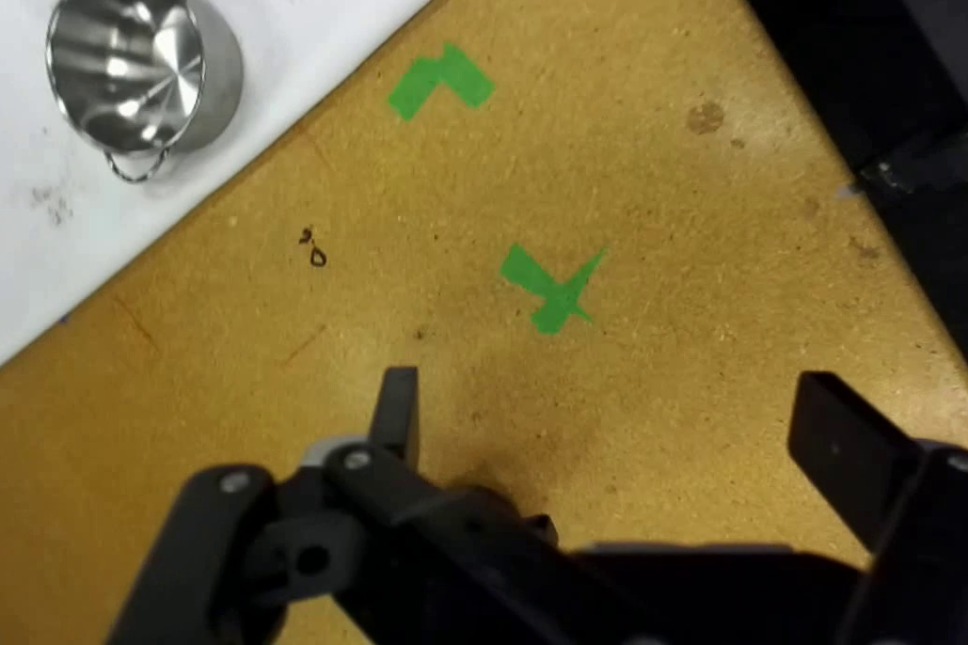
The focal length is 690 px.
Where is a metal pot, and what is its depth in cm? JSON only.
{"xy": [144, 54], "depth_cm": 49.5}
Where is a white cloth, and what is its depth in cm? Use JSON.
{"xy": [14, 223], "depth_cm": 56.8}
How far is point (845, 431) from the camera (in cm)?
13.7
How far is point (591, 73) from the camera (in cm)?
43.8
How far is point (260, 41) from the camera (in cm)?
48.7
